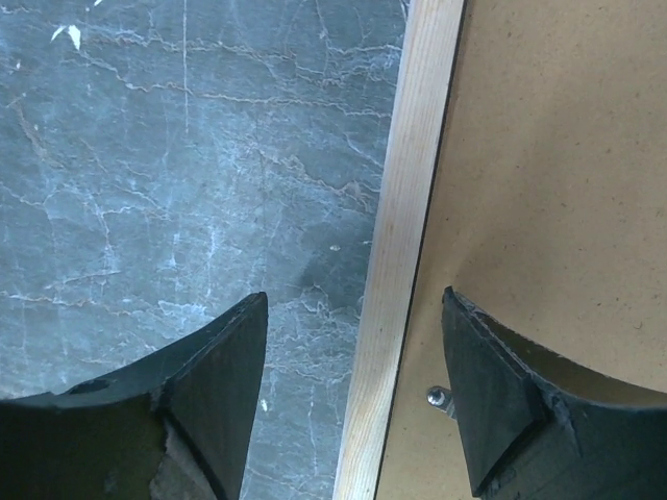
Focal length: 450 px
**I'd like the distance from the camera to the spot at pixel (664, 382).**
Around 0.15 m

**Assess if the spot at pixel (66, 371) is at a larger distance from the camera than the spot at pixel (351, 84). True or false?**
True

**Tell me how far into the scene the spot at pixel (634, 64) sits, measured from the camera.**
Around 0.13 m

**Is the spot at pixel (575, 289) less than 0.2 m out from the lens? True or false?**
True

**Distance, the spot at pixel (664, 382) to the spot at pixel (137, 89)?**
Around 0.22 m

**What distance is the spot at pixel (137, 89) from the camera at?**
Around 0.17 m

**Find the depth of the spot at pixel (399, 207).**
Around 0.16 m

